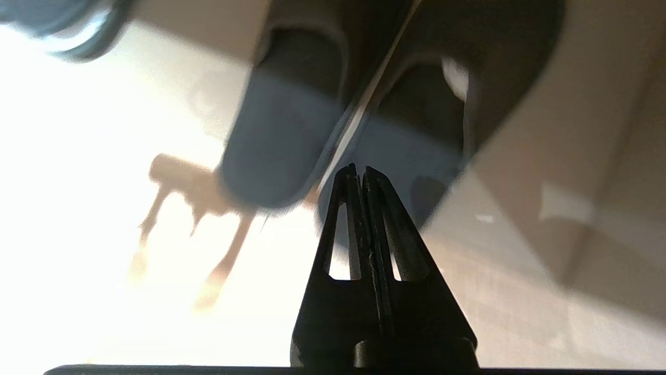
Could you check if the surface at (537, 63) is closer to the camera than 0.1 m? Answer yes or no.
no
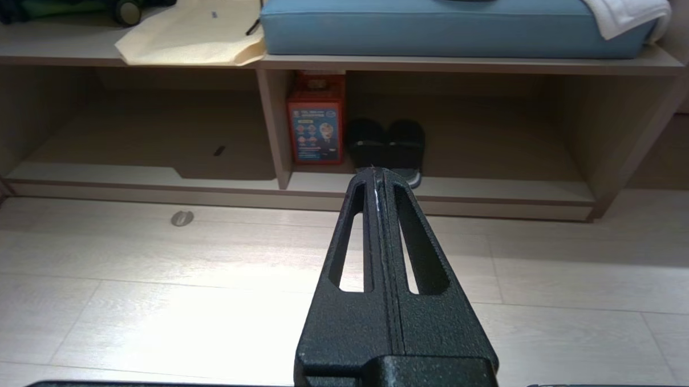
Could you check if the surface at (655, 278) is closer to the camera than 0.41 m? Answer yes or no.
no
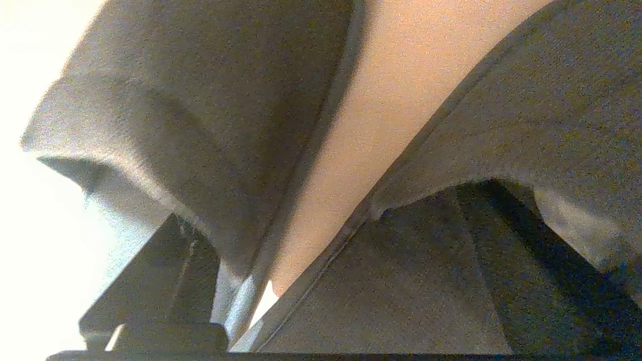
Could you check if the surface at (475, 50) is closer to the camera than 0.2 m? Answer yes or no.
yes
